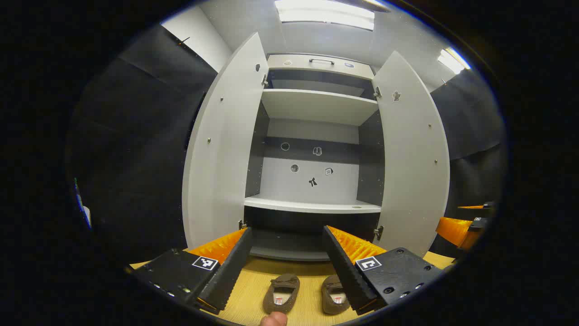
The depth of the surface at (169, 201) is 0.647 m.
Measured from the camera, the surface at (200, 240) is 0.195 m away.
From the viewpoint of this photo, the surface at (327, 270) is 0.401 m away.
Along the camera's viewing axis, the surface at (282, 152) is 0.749 m out.
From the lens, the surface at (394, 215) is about 0.323 m away.
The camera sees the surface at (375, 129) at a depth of 0.538 m.
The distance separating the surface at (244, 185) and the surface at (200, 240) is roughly 0.267 m.
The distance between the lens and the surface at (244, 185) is 0.448 m.
